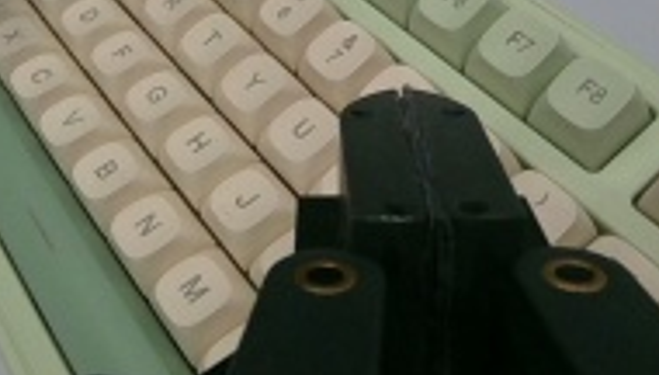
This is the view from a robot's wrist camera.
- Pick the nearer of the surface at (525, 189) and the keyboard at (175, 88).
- The surface at (525, 189).
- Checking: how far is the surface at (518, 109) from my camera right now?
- 6.2 in.
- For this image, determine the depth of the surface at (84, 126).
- 6.9 in.
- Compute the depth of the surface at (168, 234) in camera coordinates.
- 6.2 in.
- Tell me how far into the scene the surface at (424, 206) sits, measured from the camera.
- 3.0 in.
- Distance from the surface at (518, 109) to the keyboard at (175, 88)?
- 3.1 in.
